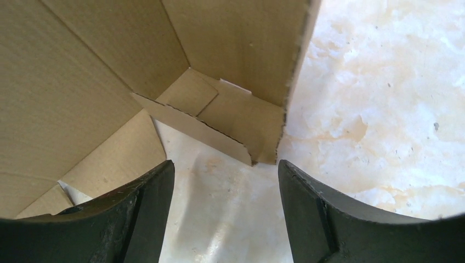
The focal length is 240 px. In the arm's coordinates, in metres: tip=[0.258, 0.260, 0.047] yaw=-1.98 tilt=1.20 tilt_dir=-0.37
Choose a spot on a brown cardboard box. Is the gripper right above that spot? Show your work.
Brown cardboard box: at (202, 56)
Spot straight below the gripper: (232, 174)
Offset right in the image ≈ -0.019 m
Offset up in the image ≈ 0.083 m
Image right, in the arm's axes = (cos(yaw), sin(yaw)) = (cos(-1.98), sin(-1.98)) = (-0.398, -0.917)
Image up, in the arm's axes = (-sin(yaw), cos(yaw)) = (0.917, -0.398)
Move = offset right · image right + offset up · image up = -0.019 · (-0.398, -0.917) + 0.083 · (0.917, -0.398) = (0.084, -0.016) m
Target = tip + move = (0.258, 0.260) + (0.084, -0.016) = (0.342, 0.244) m
Distance to move = √(0.084² + (-0.016)²) = 0.086 m
Lined up (within 0.02 m)? 0.086 ≥ 0.02, so no
